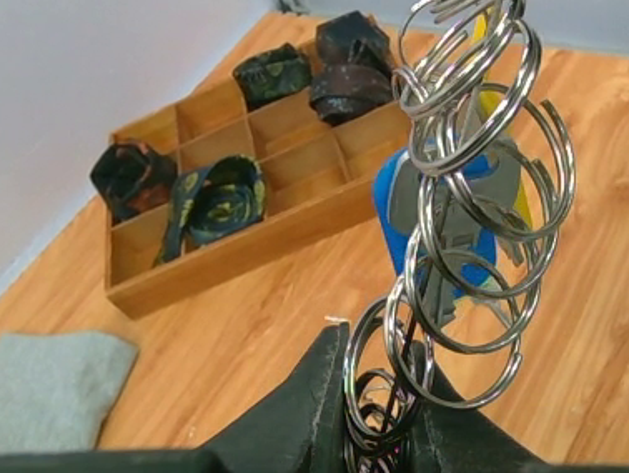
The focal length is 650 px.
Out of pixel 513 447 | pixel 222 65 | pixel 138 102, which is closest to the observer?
pixel 513 447

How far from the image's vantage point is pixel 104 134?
2.749ft

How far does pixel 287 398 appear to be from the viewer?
0.330ft

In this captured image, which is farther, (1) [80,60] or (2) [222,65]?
(2) [222,65]

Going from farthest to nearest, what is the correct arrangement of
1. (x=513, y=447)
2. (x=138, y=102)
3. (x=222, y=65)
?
1. (x=222, y=65)
2. (x=138, y=102)
3. (x=513, y=447)

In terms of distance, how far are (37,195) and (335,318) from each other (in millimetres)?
426

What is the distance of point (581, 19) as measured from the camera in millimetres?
704

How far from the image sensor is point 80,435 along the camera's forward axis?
574 millimetres

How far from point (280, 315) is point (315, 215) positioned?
0.098m

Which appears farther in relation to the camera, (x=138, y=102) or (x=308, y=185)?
(x=138, y=102)

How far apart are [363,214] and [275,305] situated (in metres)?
0.120

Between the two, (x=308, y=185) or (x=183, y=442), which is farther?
(x=308, y=185)

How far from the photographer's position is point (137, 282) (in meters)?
0.631

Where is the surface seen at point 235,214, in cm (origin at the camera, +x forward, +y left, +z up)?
(64.9, 7.6, 2.1)

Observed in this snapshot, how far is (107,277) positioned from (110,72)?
29.8 centimetres

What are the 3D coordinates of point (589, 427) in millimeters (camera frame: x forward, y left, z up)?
(429, -191, -133)

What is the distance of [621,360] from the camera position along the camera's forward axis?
44.9cm

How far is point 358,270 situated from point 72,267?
0.352 meters

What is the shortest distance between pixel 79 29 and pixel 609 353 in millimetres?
669

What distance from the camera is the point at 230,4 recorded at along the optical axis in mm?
927

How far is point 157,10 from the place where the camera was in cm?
84.8

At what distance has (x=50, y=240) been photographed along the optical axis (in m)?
0.810

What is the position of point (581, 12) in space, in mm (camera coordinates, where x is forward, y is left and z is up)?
(699, -294, 246)
